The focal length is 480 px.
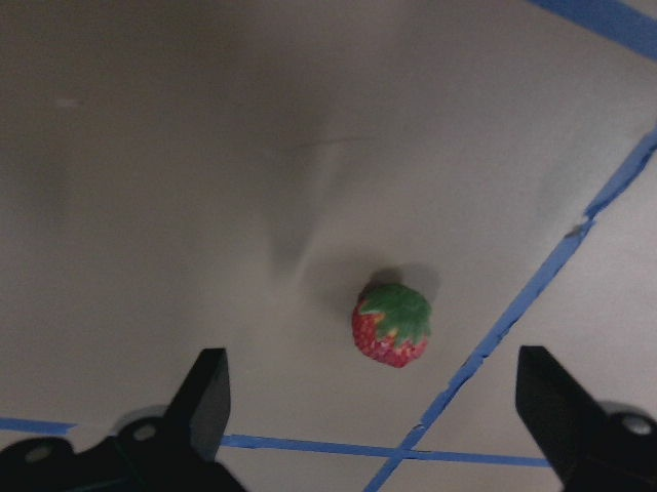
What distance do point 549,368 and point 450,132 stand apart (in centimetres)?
7.9

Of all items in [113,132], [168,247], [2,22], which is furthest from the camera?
[168,247]

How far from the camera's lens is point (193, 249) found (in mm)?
173

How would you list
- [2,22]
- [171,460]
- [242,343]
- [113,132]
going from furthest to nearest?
[242,343], [113,132], [2,22], [171,460]

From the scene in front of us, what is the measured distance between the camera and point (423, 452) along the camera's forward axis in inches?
11.23

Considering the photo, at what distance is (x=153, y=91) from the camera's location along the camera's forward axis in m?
0.138

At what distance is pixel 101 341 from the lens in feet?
0.638

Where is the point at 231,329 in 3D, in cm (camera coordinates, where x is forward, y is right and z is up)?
(20.0, -4.4, -3.6)

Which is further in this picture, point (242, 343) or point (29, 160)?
point (242, 343)

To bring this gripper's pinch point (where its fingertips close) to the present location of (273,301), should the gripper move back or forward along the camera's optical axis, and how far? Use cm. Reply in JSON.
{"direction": "forward", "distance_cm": 3.5}

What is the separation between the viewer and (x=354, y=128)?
15.3cm

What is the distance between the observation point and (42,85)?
0.133m

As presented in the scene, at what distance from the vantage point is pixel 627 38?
0.482ft

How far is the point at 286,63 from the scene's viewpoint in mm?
138

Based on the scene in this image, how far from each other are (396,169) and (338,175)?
2.0cm

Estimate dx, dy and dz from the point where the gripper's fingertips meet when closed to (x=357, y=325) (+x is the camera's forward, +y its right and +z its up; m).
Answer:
(0.028, -0.003, 0.007)

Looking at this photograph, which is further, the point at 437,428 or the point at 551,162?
the point at 437,428

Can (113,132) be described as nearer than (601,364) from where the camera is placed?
Yes

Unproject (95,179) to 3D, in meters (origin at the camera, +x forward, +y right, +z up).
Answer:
(0.152, -0.076, 0.020)

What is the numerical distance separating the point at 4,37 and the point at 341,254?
0.398 ft

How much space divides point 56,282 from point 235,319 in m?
0.066

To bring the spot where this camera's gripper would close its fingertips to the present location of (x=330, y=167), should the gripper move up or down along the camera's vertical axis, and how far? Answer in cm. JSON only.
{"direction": "up", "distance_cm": 6.4}

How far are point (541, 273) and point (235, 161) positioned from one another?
0.447 ft

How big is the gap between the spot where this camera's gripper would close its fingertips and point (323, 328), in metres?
0.052

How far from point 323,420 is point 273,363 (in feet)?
0.183

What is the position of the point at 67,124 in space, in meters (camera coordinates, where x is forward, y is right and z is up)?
(0.140, -0.079, 0.035)

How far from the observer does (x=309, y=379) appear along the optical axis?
22.8cm
